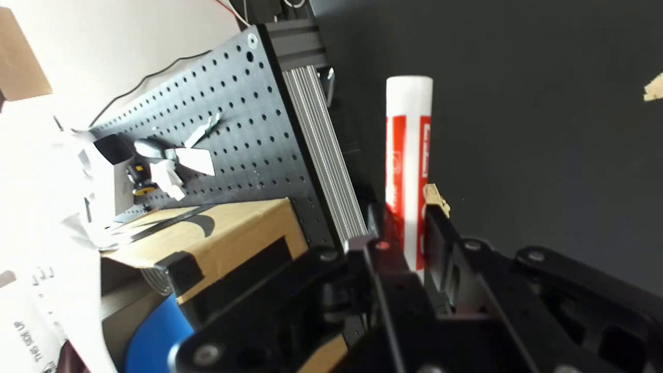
### In this picture, how far from the camera is the marker at (409, 170), in inches? Format: JSON
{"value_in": 5.8}

### Distance from the marker at (409, 170) to the surface at (564, 247), in inches? Format: JSON
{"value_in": 11.5}

### Tell me the distance from the viewpoint to the surface at (538, 267). Report lengths in inches. Format: JSON
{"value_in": 4.5}

### Tell me how far into the scene the surface at (560, 115) sits, measured from the camera. Report lengths in inches. Format: JSON
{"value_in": 12.6}

### Compare the depth of the surface at (532, 181) and the surface at (478, 246). Which is farther? Format: JSON
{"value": "surface at (532, 181)"}

### What is the depth value of the surface at (564, 247), in inches? Format: JSON
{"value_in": 14.2}

### Taking the surface at (414, 44) as the reference, how far behind it is the surface at (23, 47) in depth, in inches? Format: JSON
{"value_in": 19.7}

### Taking depth into account, what's the distance between the surface at (414, 44) and the surface at (23, 47), in inches? Format: JSON
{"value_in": 37.0}

